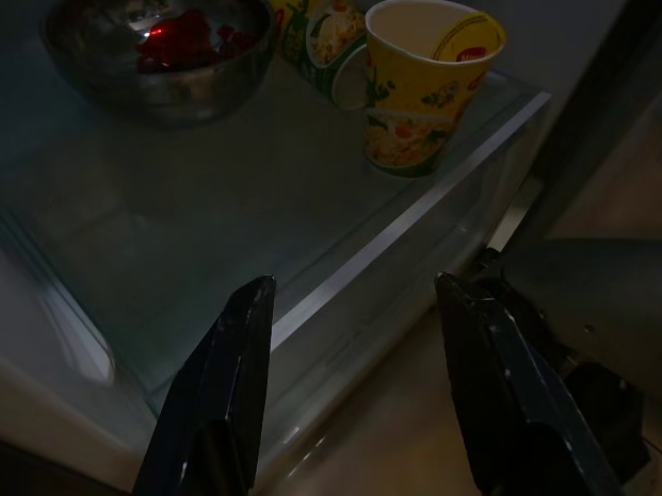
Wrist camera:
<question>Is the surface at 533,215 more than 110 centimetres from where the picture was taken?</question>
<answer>Nope</answer>
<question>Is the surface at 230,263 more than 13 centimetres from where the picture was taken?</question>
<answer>Yep</answer>
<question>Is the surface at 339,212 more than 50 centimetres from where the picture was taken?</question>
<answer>Nope</answer>
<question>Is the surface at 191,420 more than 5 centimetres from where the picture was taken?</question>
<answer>Yep</answer>
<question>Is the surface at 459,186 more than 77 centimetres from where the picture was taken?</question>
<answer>Nope</answer>
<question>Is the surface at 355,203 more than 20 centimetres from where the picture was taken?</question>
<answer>Yep</answer>
